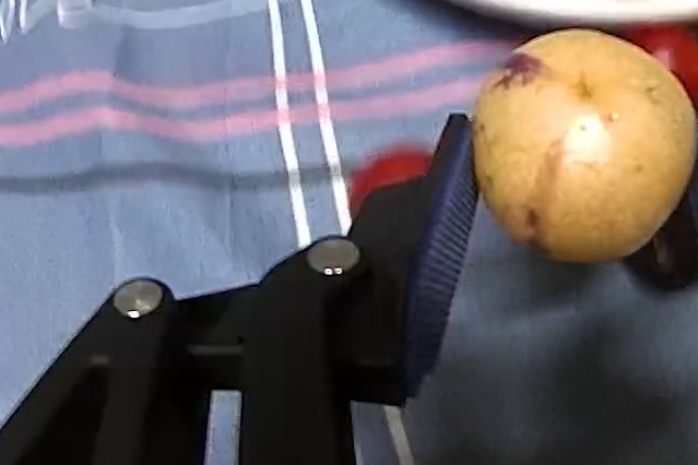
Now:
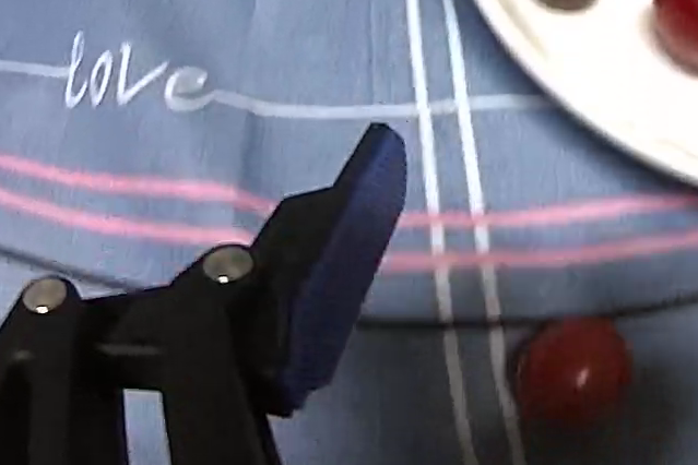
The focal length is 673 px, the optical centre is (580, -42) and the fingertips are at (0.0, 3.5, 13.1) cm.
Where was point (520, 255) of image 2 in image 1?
[355, 104]
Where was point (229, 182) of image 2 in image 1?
[106, 75]
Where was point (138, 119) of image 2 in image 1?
[36, 42]
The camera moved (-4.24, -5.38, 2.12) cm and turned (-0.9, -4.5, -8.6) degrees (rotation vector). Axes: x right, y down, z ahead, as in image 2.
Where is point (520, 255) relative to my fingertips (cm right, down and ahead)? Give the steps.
Match in image 1: (355, 104)
Lens distortion: too large to triangulate
Depth ≈ 18.2 cm
Right of the camera ≈ -1.7 cm
Down from the camera ≈ 8.7 cm
From the fingertips = (right, down, depth) - fingertips = (-1.7, 8.7, 18.2) - (0.0, 3.5, 13.1) = (-1.7, 5.2, 5.1) cm
Would the fingertips close on that exact spot? no
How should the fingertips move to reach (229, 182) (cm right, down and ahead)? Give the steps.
Match in image 1: (106, 75)
Lens distortion: too large to triangulate
Depth ≈ 17.2 cm
Right of the camera ≈ -10.4 cm
Down from the camera ≈ 6.7 cm
From the fingertips = (right, down, depth) - fingertips = (-10.4, 6.7, 17.2) - (0.0, 3.5, 13.1) = (-10.4, 3.2, 4.1) cm
Would the fingertips close on that exact spot? no
